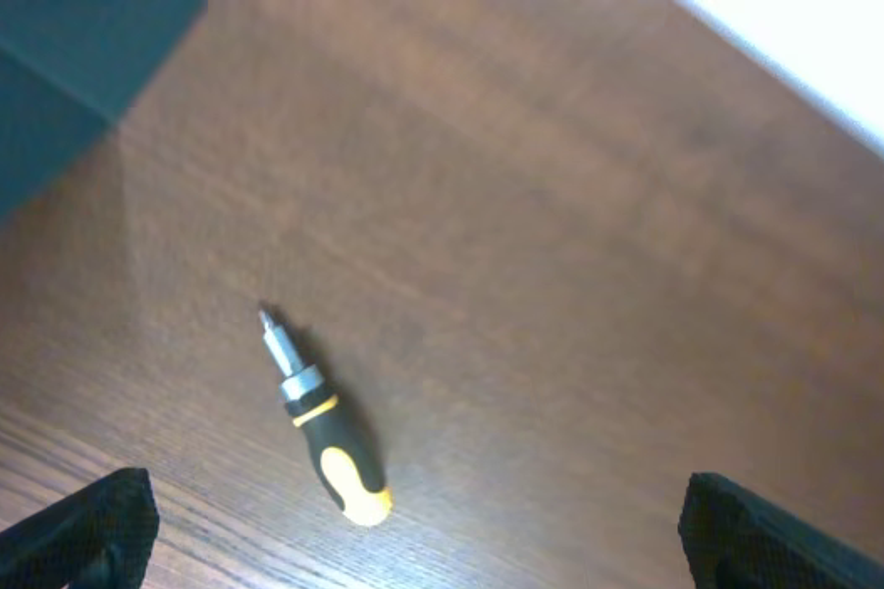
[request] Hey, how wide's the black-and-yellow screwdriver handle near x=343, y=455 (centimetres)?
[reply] 2.8 cm, roughly.
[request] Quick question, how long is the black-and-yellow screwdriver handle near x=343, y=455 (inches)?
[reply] About 2.9 in.
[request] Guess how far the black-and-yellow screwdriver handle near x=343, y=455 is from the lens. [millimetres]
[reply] Around 265 mm.
